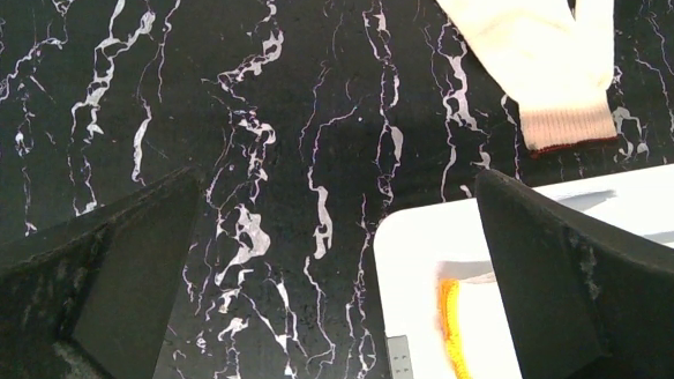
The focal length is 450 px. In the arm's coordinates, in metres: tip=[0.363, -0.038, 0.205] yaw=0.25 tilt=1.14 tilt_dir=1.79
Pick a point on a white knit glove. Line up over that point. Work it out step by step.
White knit glove: pixel (549, 58)
Spot straight below the gripper: (326, 219)
Gap right in the picture ≈ 0.175 m
Gap up in the picture ≈ 0.124 m
Picture right, in the arm's axes = (cos(yaw), sin(yaw)) = (cos(0.25), sin(0.25)) = (0.969, 0.247)
Picture up, in the arm's axes = (-sin(yaw), cos(yaw)) = (-0.247, 0.969)
Move = gap right × picture right + gap up × picture up = 0.175 × (0.969, 0.247) + 0.124 × (-0.247, 0.969) = (0.139, 0.163) m
New position = tip + move = (0.363, -0.038) + (0.139, 0.163) = (0.502, 0.125) m
Distance to move = √(0.139² + 0.163²) = 0.214 m
Already lined up (within 0.02 m)? 0.214 ≥ 0.02, so no
